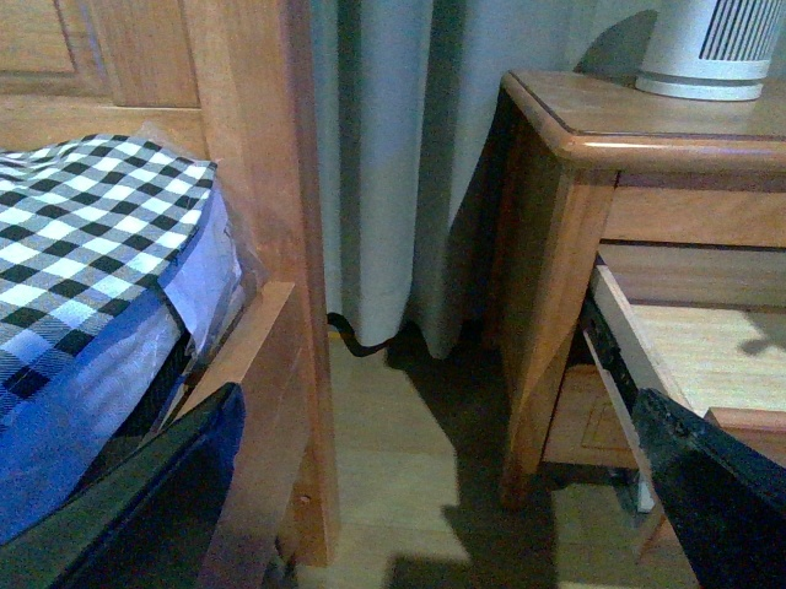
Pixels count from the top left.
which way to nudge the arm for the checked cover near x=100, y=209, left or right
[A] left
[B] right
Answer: [A]
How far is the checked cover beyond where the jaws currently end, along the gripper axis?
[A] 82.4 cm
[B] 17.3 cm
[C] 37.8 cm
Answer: [B]
